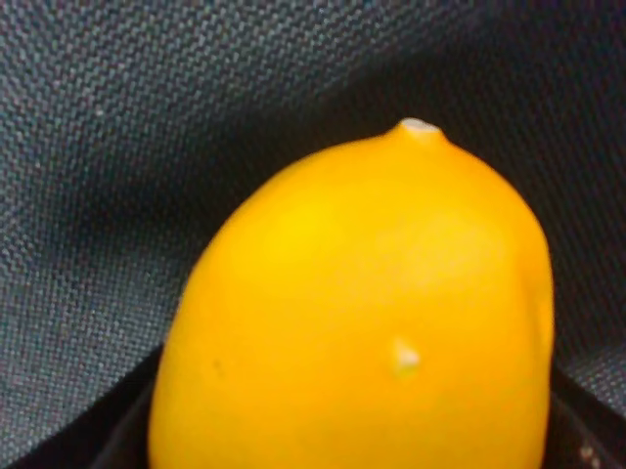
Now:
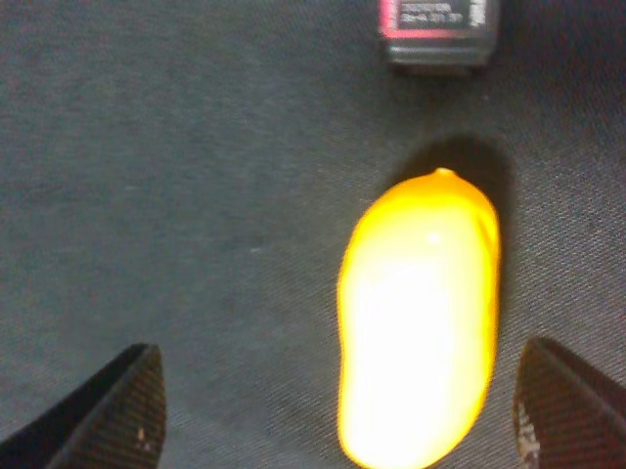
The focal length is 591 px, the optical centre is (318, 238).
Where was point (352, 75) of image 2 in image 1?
out of view
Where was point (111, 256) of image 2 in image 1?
out of view
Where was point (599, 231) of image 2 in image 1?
out of view
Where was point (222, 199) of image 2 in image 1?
out of view
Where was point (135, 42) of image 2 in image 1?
out of view
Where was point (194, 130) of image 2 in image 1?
out of view
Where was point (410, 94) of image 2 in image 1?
out of view
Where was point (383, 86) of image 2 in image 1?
out of view
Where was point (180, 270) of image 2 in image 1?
out of view
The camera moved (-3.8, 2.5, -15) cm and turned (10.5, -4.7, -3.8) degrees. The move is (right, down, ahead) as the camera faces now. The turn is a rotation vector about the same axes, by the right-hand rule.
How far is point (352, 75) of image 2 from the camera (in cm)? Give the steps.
Same point in image 1: out of view, so can't triangulate
Depth ≈ 26.7 cm
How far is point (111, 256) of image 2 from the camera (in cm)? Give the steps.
Same point in image 1: out of view, so can't triangulate
Depth ≈ 28.8 cm
